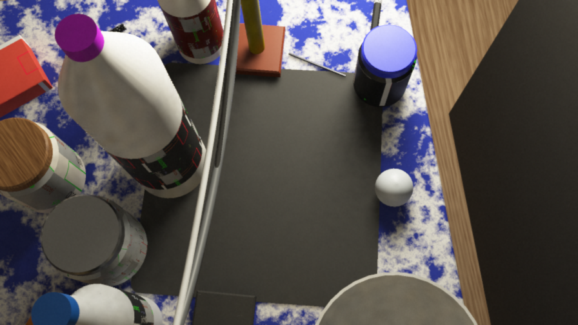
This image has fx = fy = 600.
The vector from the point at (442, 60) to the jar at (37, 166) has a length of 108.9 cm.
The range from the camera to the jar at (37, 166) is 60.9 cm.
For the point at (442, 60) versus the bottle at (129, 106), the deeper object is the point at (442, 60).
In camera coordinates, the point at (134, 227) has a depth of 63.9 cm.
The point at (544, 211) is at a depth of 94.6 cm.
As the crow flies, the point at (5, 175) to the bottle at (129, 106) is 21.7 cm.
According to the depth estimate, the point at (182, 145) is 59.4 cm from the camera.
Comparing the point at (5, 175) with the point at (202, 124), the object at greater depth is the point at (202, 124).
